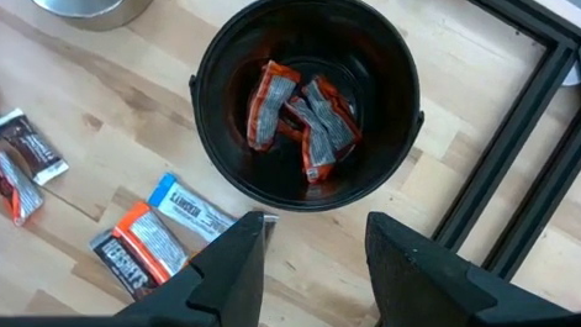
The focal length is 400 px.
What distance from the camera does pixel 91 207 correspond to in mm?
385

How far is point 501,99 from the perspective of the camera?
14.63 inches

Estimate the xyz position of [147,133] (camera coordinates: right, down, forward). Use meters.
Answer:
(-0.136, -0.028, 0.382)

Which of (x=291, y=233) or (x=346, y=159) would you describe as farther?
(x=291, y=233)

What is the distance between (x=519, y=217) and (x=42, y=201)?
451 millimetres

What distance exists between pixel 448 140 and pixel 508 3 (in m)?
0.132

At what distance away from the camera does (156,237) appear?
37.2cm

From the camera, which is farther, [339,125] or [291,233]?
[291,233]

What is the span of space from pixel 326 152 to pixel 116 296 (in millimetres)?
247

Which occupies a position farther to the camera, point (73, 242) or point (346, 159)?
point (73, 242)

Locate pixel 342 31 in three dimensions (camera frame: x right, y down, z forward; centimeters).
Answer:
(4.0, -10.1, 30.8)

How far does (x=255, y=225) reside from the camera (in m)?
0.097

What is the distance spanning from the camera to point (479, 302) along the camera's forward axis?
2.43 inches

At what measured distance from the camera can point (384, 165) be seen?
276mm

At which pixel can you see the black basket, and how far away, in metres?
[309, 100], 0.354 metres

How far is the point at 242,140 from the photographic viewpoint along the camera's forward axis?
0.359 m

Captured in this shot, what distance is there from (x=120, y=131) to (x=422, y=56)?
0.293m

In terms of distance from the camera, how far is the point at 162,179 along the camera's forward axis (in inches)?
14.83
